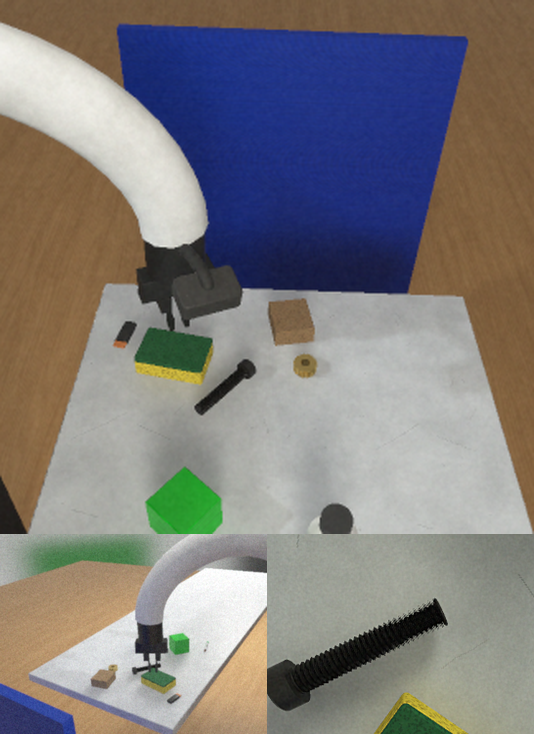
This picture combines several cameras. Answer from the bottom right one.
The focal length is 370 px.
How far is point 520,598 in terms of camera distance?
0.651 feet

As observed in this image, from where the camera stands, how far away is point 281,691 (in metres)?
0.181

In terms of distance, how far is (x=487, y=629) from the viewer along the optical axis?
7.89 inches

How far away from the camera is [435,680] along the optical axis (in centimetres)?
20.3

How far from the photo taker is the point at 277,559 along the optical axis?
0.201m

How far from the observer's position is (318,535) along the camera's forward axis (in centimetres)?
19.9
